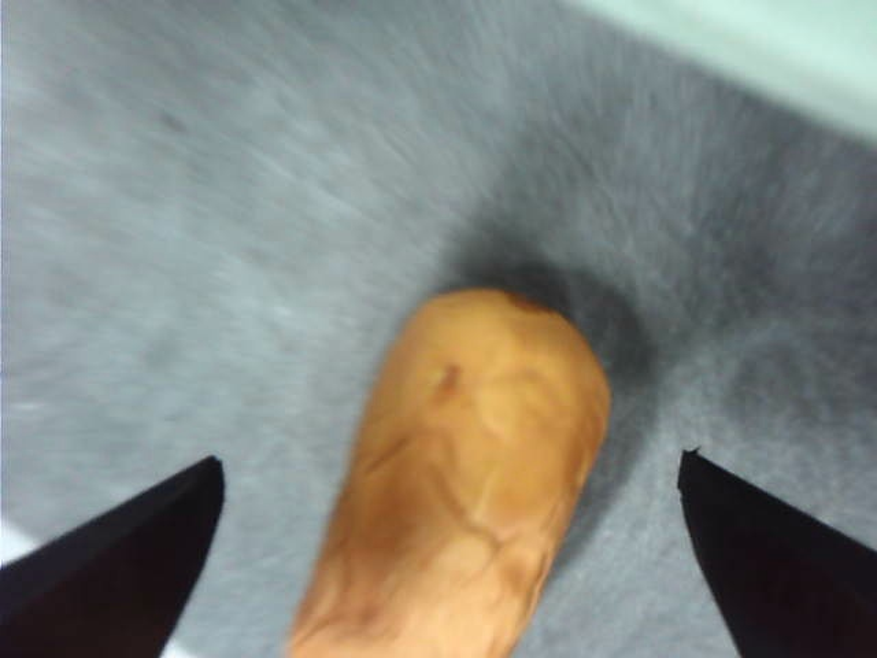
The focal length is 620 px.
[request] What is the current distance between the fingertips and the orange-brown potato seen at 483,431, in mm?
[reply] 16 mm
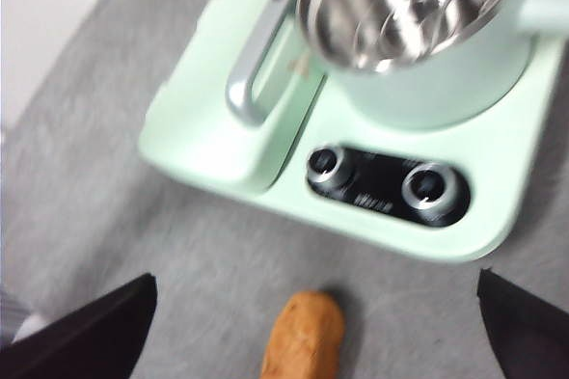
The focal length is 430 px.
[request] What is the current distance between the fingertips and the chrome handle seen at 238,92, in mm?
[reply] 251 mm
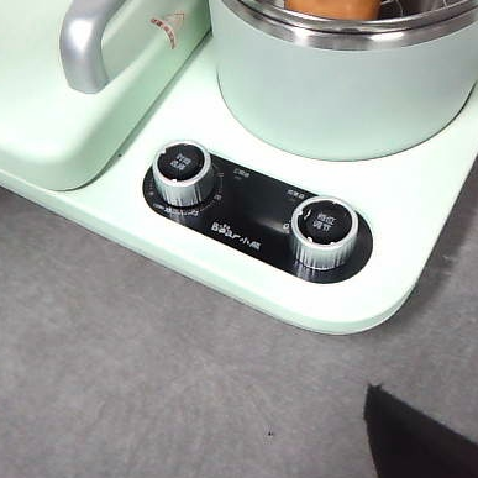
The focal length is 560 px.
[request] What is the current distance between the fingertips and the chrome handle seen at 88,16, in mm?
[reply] 247 mm
